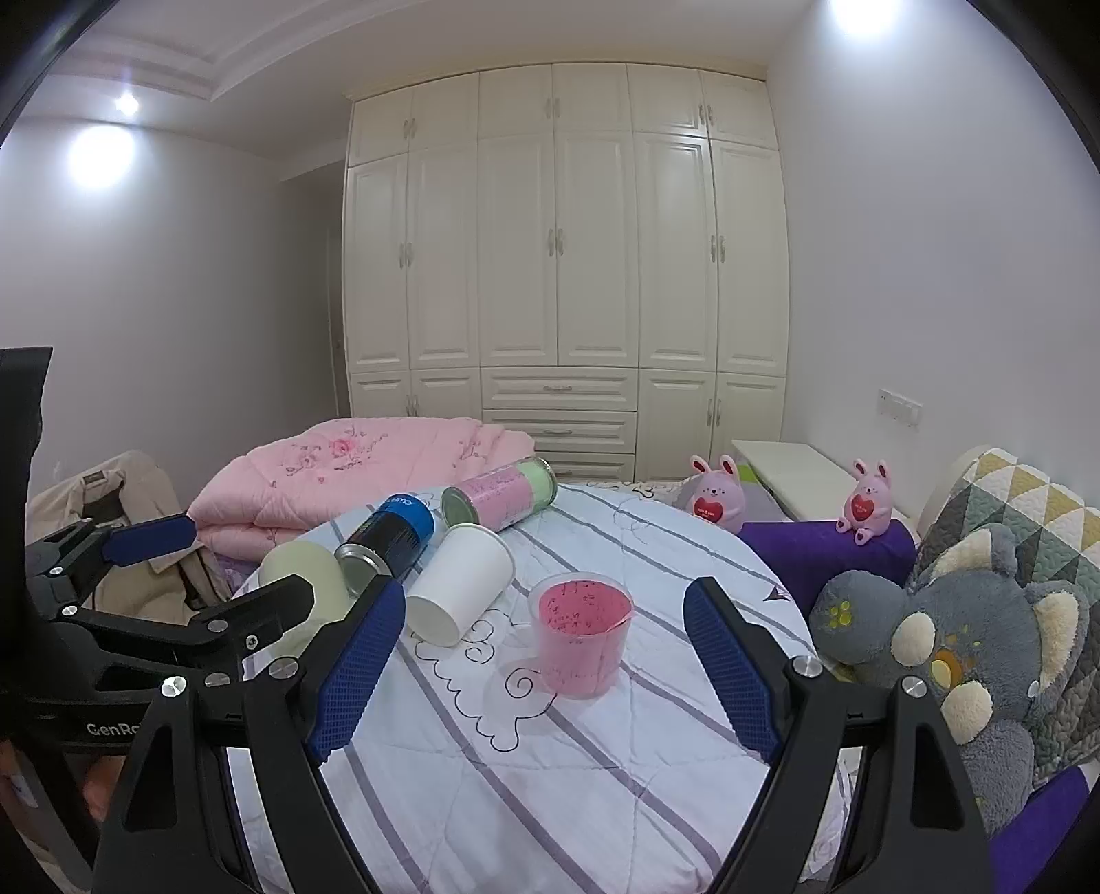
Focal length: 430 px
In this image, the depth of the white cup at (471, 566) is roughly 32 cm.
Weighing the dark can at (395, 535) against the pink plastic cup at (582, 613) for camera distance, the nearer is the pink plastic cup.
For the white cup at (471, 566), the width is 6 cm.
A straight line from the pink plastic cup at (582, 613) to the white cup at (471, 566) would be 9 cm long.
